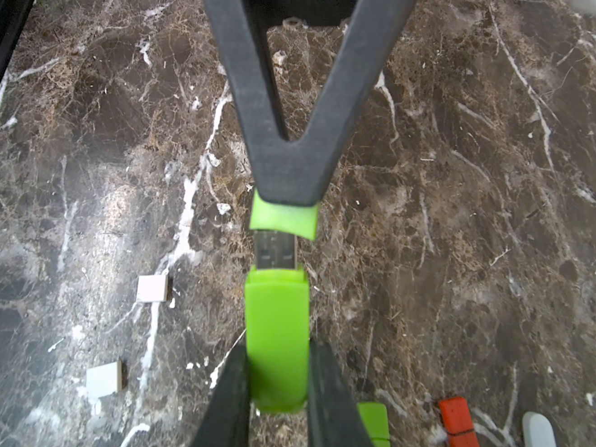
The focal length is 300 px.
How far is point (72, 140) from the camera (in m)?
0.24
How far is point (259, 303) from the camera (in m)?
0.09
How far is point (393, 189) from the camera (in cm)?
26.1
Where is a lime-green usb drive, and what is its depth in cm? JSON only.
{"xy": [276, 329], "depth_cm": 8.9}
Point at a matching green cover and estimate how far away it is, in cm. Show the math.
Position in the image: (285, 220)
Edges: (252, 209), (317, 220)
Size in pixels = √((317 - 252)² + (220 - 209)²) = 66 px
Actual size ≈ 1.8 cm
Depth = focal length · actual size / size in pixels = 300 · 1.8 / 66 = 8.2 cm
